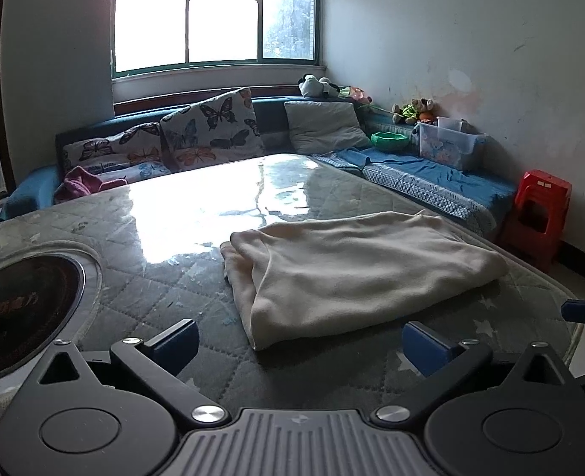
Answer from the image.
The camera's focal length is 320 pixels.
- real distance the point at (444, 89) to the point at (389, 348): 230cm.
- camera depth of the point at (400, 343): 23cm.
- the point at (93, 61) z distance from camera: 145cm.
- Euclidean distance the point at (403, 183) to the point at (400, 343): 152cm.
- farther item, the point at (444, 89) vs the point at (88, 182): The point at (444, 89).
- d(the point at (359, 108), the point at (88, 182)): 206cm.
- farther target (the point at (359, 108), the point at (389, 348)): The point at (359, 108).
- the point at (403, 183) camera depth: 162cm.
